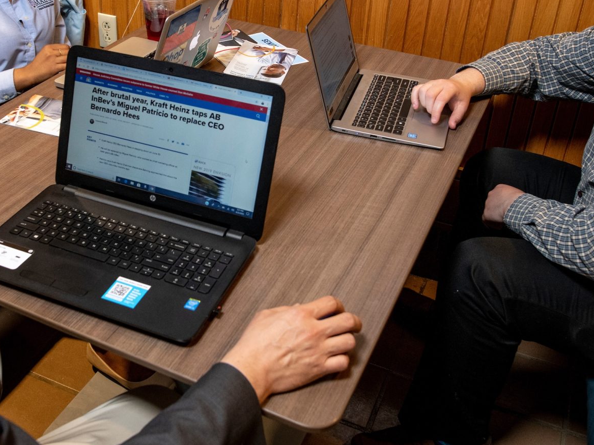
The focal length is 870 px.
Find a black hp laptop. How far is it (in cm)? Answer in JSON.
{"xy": [145, 195], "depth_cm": 126.1}
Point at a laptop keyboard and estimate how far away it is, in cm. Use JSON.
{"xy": [124, 247], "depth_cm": 119.2}
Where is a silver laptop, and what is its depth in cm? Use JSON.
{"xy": [184, 32], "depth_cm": 155.2}
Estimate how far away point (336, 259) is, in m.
1.217
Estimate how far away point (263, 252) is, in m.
1.223
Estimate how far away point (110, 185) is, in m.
1.281
